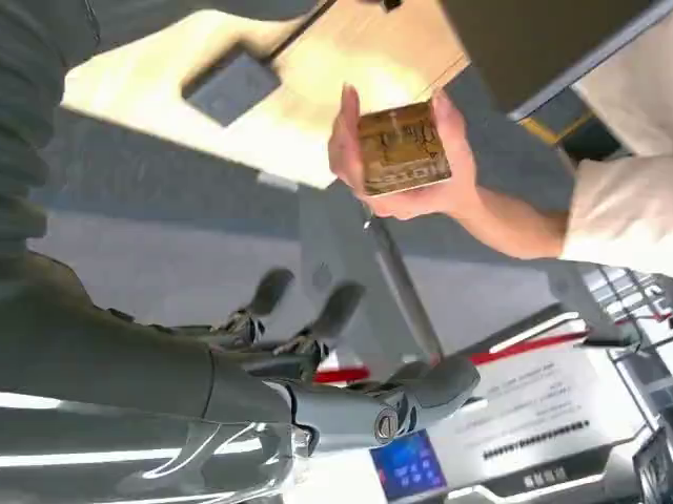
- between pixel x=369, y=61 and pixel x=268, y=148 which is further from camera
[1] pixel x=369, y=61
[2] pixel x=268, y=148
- 2
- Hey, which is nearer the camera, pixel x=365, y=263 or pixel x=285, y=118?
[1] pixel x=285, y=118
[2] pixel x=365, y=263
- 1
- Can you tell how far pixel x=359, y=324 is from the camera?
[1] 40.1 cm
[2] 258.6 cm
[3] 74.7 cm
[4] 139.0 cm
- 4
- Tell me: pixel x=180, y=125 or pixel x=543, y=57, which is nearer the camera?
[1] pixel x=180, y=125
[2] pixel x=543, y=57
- 2
